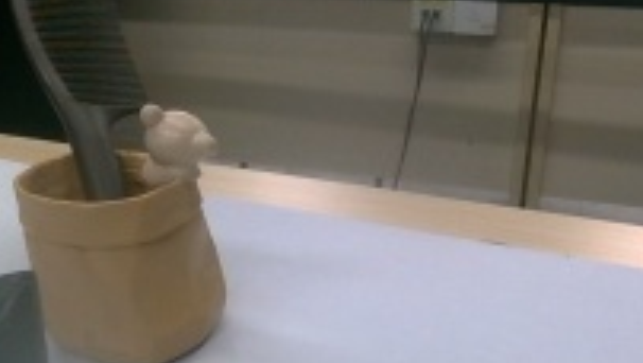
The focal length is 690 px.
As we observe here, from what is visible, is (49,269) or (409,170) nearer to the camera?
(49,269)

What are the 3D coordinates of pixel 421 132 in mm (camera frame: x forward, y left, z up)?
(1552, -222, 106)

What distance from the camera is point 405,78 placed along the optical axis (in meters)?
1.517

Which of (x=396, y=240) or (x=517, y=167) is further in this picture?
(x=517, y=167)

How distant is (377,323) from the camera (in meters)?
0.322

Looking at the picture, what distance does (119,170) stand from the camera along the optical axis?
316 millimetres

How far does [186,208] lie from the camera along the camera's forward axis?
0.950 ft

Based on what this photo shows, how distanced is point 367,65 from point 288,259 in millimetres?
1202

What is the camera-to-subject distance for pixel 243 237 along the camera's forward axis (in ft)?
1.342

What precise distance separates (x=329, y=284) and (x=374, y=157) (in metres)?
1.273

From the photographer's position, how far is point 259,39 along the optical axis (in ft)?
5.334

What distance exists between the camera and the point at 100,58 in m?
0.346

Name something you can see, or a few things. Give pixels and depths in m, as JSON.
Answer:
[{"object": "dark comb", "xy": [74, 49], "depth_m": 0.340}, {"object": "tan bag-shaped cup", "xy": [122, 275], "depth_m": 0.273}]

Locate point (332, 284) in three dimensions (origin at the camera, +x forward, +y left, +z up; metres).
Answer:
(0.357, -0.006, -0.054)

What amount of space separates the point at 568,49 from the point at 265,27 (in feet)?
2.147

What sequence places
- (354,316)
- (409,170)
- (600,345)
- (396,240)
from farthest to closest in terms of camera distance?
(409,170) > (396,240) > (354,316) > (600,345)

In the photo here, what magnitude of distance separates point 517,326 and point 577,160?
1.216 m

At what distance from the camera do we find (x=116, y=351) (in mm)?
284
